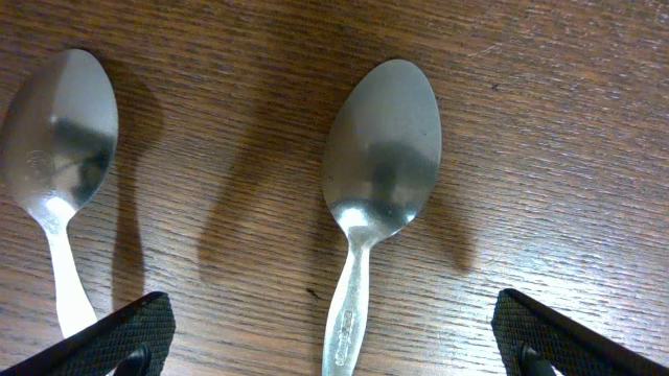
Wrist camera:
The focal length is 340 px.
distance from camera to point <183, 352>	4.6 in
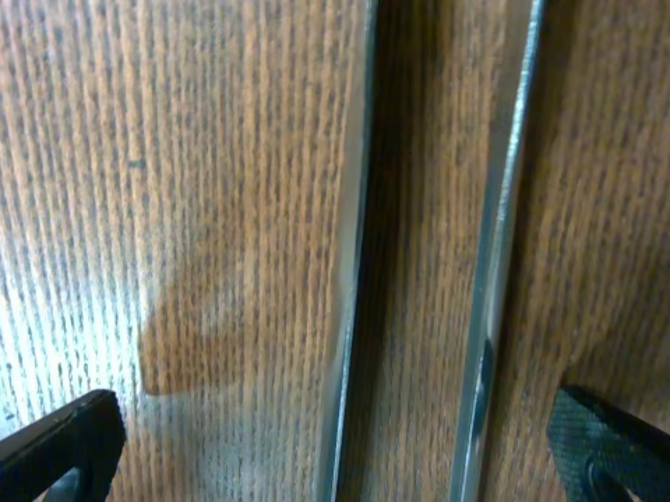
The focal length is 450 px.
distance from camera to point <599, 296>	3.4 in
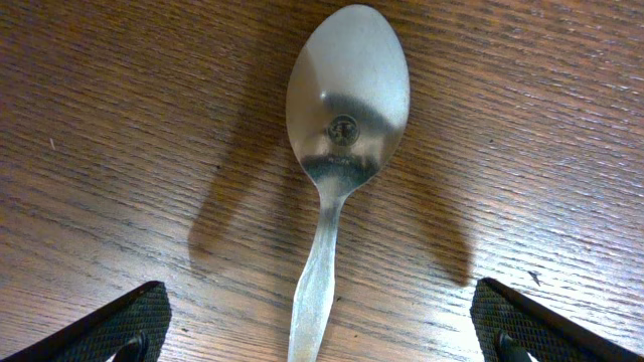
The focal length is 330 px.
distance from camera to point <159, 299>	3.6 in
